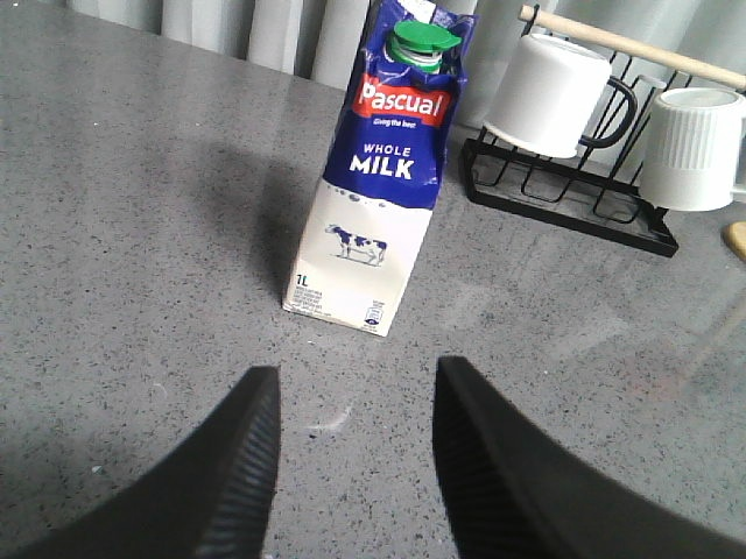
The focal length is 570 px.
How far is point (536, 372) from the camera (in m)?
0.403
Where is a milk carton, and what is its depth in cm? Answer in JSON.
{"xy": [379, 185], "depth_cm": 31.3}
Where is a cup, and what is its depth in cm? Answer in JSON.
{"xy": [695, 127], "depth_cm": 50.2}
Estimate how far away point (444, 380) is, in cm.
10.8
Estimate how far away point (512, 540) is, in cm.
7.3
